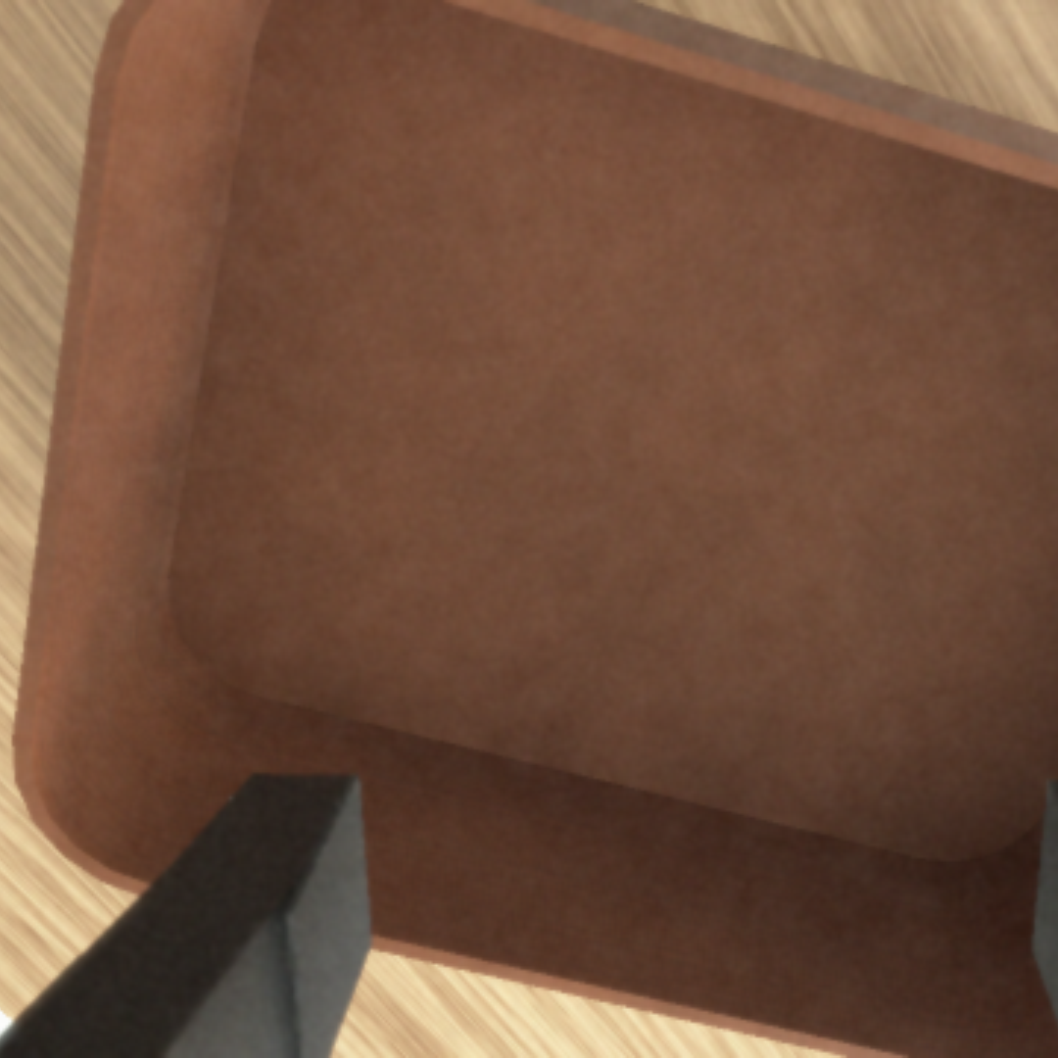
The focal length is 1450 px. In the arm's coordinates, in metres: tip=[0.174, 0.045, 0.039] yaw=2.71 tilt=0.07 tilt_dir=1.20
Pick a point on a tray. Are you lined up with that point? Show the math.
Tray: at (680, 498)
Spot straight below the gripper: (704, 544)
Error right in the image ≈ -0.003 m
Error up in the image ≈ 0.007 m
Image right, in the arm's axes = (cos(yaw), sin(yaw)) = (cos(2.71), sin(2.71)) = (-0.908, 0.418)
Image up, in the arm's axes = (-sin(yaw), cos(yaw)) = (-0.418, -0.908)
Move = error right * image right + error up * image up = -0.003 * (-0.908, 0.418) + 0.007 * (-0.418, -0.908) = (0.000, -0.008) m
Goal = tip + move = (0.174, 0.045) + (0.000, -0.008) = (0.174, 0.037) m
Length of the move = sqrt(0.000^2 + (-0.008)^2) = 0.008 m
Lined up (within 0.02 m)? 0.008 < 0.02, so yes
